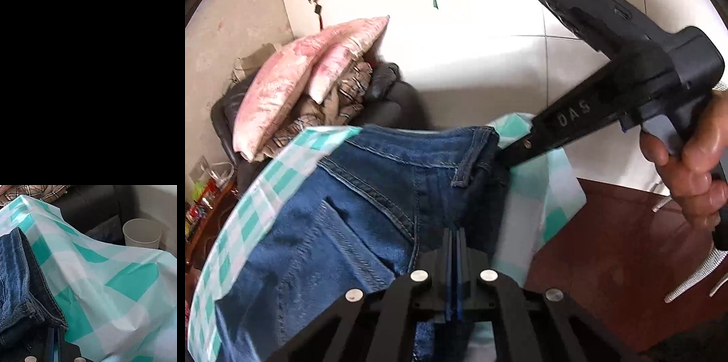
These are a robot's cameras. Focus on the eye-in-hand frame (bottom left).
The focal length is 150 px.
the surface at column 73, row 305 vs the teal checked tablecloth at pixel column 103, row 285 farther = teal checked tablecloth at pixel column 103, row 285
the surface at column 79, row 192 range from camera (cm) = 66.1
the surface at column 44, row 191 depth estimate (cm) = 63.2
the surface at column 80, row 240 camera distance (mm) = 307
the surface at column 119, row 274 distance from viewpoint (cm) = 18.5
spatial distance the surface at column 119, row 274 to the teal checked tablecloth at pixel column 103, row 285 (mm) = 28
